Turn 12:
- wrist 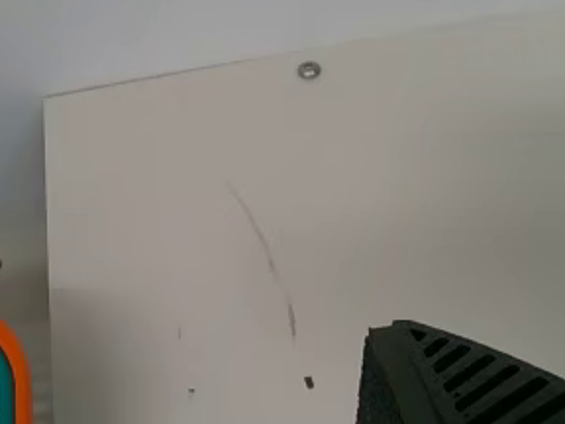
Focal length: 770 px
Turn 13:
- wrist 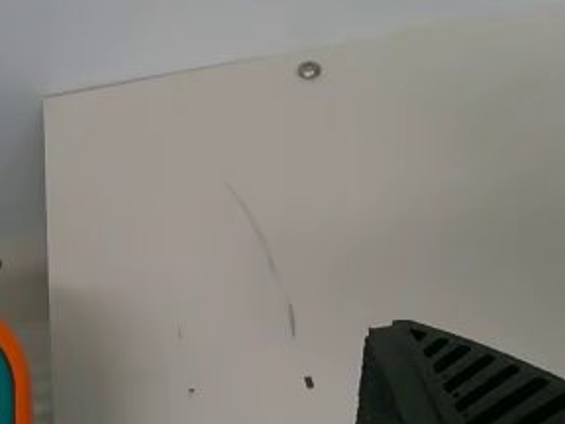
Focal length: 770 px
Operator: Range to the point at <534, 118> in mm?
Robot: Approximately 461 mm.
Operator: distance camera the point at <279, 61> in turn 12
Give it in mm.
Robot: Approximately 494 mm.
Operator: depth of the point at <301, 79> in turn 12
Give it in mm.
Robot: Approximately 485 mm.
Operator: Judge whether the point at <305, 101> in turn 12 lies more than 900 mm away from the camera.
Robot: No.
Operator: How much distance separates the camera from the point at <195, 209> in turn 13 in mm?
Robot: Approximately 433 mm.
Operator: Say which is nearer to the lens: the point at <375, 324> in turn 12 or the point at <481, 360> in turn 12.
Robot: The point at <481, 360> in turn 12.
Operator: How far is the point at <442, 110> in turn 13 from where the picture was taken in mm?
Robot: Approximately 467 mm.
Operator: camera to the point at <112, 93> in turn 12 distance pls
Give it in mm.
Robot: Approximately 485 mm.
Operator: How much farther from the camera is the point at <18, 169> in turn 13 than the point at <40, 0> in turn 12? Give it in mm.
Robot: 103 mm.
